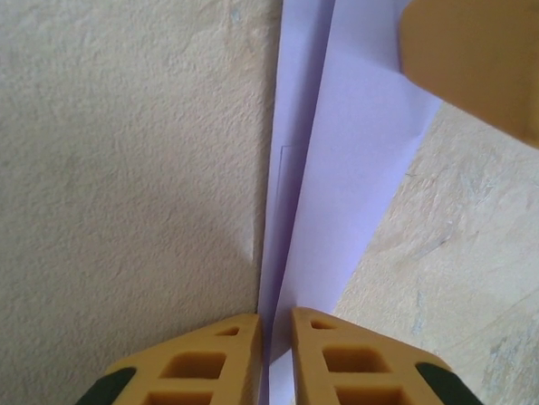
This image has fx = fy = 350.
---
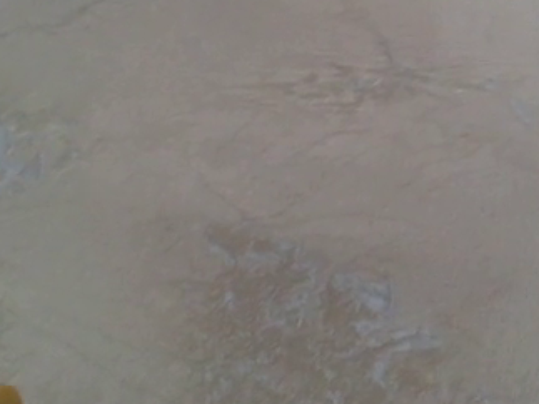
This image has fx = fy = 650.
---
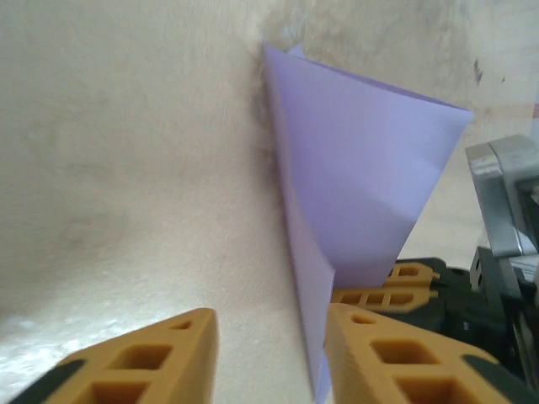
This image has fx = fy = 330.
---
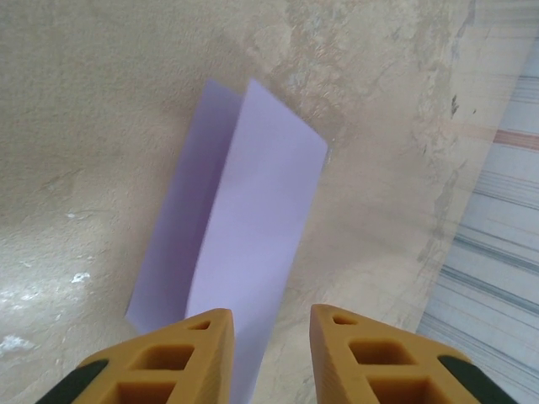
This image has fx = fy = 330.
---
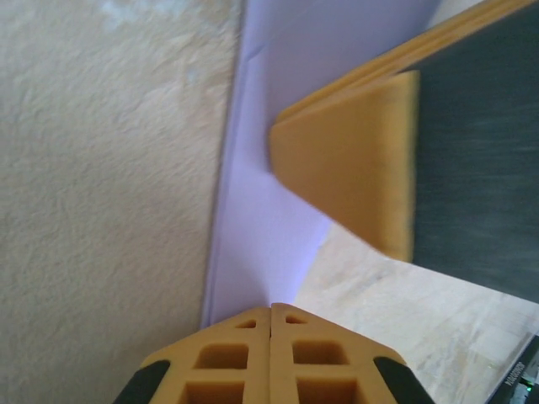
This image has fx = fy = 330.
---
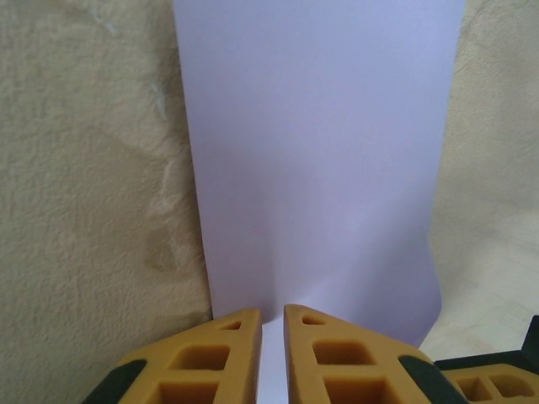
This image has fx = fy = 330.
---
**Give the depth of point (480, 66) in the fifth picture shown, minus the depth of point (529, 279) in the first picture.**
-0.142m

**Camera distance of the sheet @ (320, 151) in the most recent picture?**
0.086m

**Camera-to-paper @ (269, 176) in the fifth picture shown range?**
0.089m

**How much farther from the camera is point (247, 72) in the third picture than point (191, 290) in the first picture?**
0.059m

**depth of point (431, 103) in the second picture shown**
0.261m

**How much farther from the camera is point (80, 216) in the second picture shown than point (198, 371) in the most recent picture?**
0.198m

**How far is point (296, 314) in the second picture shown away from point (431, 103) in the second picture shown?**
0.104m

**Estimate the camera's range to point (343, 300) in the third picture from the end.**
0.313m

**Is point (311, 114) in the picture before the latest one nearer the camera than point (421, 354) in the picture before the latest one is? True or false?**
true

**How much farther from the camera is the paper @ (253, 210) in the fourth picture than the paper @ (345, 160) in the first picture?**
0.067m

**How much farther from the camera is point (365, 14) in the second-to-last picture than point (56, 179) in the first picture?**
0.037m

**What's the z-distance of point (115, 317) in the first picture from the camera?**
0.074m

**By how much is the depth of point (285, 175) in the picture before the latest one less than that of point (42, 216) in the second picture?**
0.178m

